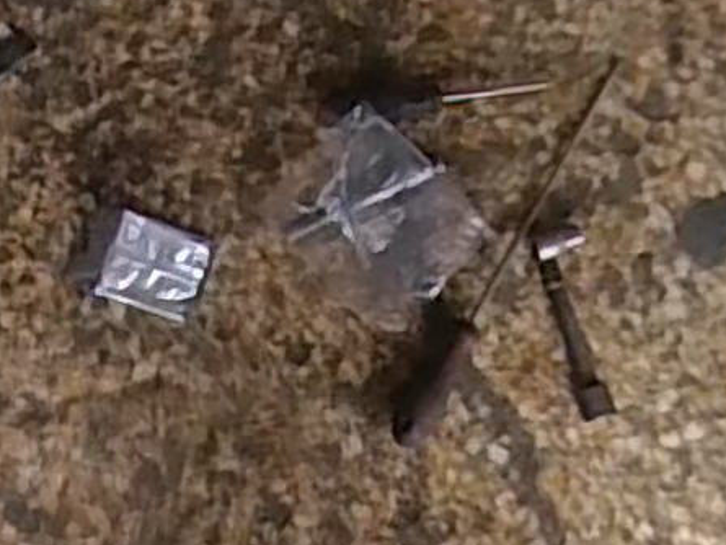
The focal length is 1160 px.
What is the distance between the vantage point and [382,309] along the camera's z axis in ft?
3.02

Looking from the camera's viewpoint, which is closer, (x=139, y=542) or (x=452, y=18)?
(x=139, y=542)

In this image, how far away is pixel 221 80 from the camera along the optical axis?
0.93 m

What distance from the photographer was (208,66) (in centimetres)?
93.3

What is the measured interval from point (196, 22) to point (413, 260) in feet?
0.86

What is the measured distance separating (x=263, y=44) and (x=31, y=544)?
1.435 ft

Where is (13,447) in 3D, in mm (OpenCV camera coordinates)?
(-270, 136, 868)

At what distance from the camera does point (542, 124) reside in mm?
960

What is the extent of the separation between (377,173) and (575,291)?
18.2 cm

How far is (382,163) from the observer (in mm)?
919

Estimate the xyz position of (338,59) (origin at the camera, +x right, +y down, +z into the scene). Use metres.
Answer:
(-0.021, -0.172, 0.951)

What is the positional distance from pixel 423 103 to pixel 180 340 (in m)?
0.27

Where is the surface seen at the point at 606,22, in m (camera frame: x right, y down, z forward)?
(0.196, -0.204, 0.987)

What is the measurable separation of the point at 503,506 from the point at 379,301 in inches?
7.32

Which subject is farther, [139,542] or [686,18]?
[686,18]

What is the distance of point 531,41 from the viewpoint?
97.3cm

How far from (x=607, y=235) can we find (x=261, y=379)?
0.30 m

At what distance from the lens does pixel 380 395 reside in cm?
90.7

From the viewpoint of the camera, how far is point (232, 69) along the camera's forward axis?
3.069 feet

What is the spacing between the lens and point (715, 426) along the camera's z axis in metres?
0.94
